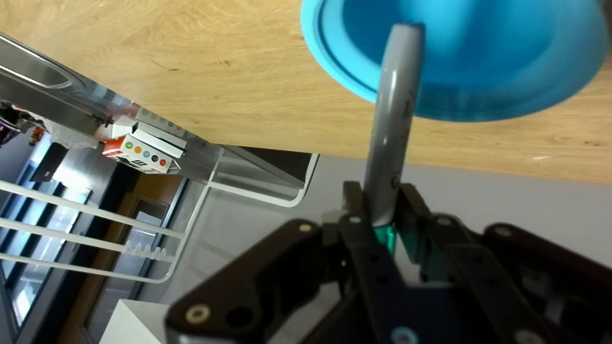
The marker at <393, 114> or the white rack at <191, 220>: which one is farther away from the camera? Answer: the white rack
will need to grip the marker at <393, 114>, how wide is it Answer: 1.4 centimetres
Guess how far the small white-and-red box at <144, 153> is from the lens. Answer: 112.1 centimetres
What length does the marker at <393, 114> have? Answer: 8.2 centimetres
